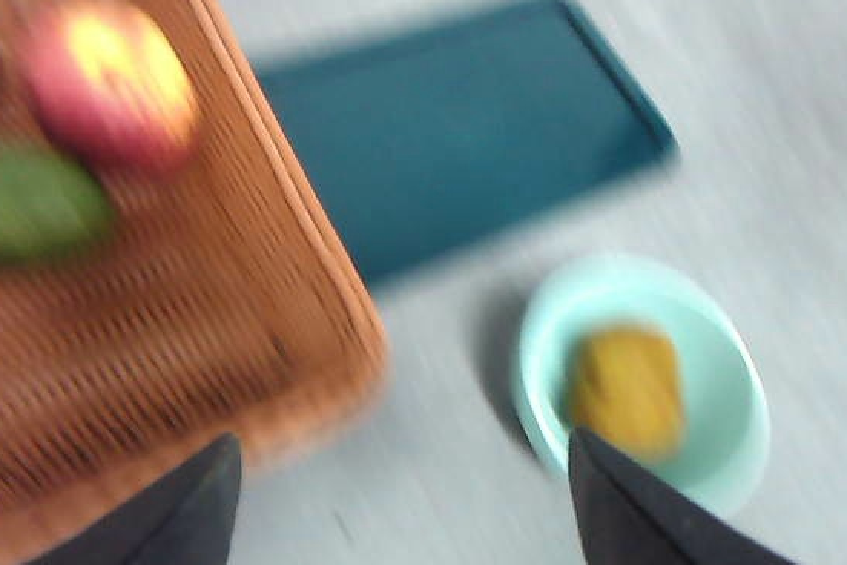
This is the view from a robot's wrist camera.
Operator: in this photo, which way does the basket at column 121, row 300 have to slide to end up at the tray at column 458, row 129: right or left?
Robot: right
Operator: In this wrist-camera shot, is the kiwi to the right or the left of the tray at column 458, row 129?
Robot: right
Operator: in the photo, does the kiwi have to go down or up to get to the tray at column 458, row 129?
Robot: up
Operator: On screen, must the basket at column 121, row 300 move down or up to reach the tray at column 458, row 129?
Robot: up
